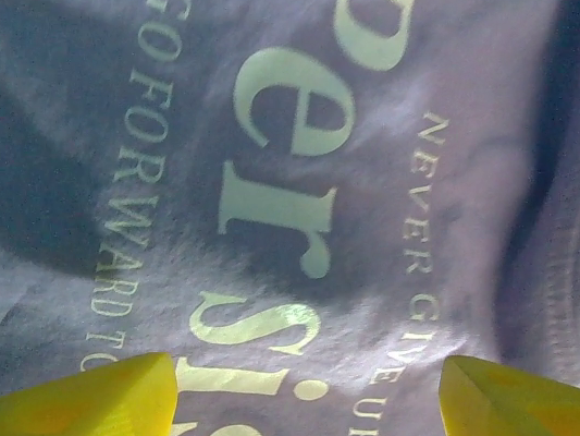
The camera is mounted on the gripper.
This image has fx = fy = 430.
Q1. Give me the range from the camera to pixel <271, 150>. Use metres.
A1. Pixel <271, 150> has a depth from the camera of 0.102 m.

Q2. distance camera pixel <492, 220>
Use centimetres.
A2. The camera sees pixel <492, 220> at a depth of 14.6 cm.

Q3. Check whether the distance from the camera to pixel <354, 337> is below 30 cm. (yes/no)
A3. Yes.

